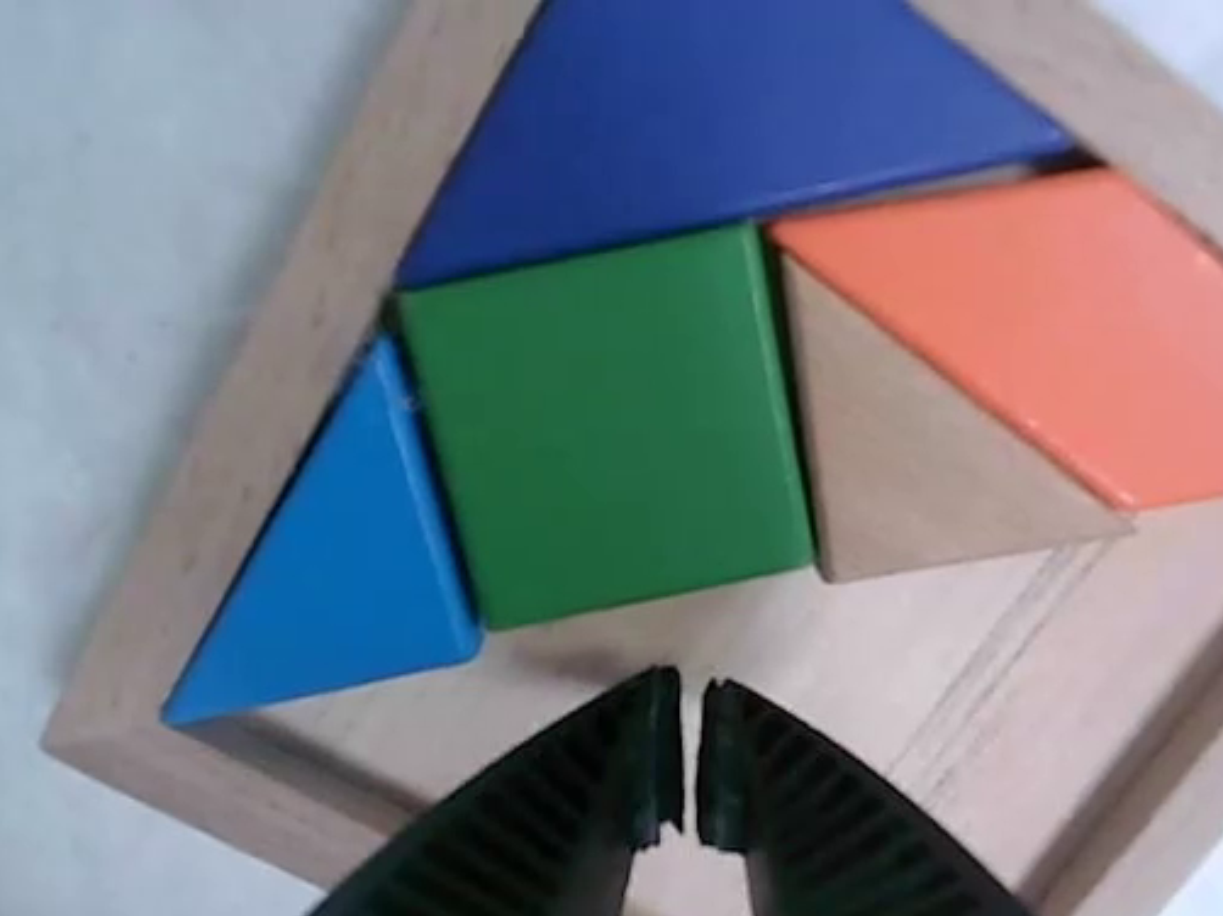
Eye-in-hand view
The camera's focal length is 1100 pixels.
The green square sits 11.4 centimetres from the camera.
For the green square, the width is 3.7 centimetres.
